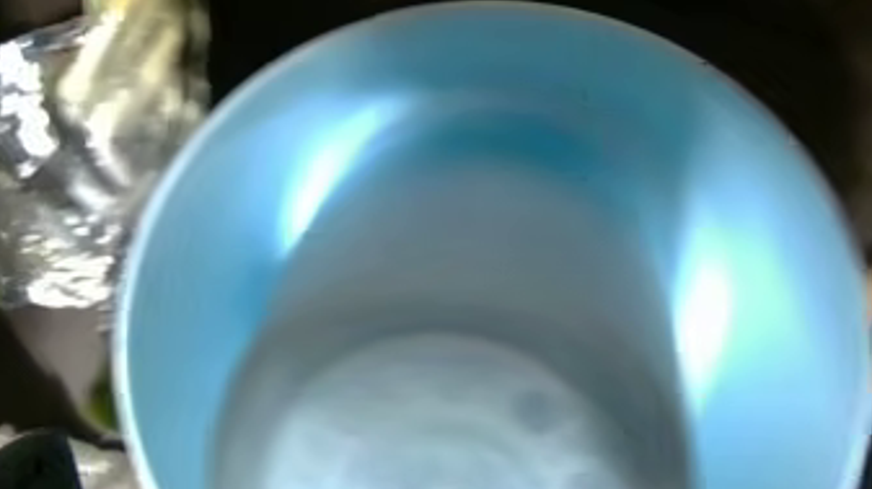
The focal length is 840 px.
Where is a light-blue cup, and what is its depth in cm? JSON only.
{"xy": [495, 353], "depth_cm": 9.2}
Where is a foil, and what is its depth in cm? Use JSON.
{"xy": [29, 146], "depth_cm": 17.5}
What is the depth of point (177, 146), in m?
0.14
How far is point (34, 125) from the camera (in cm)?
17.3
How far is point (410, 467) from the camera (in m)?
0.09
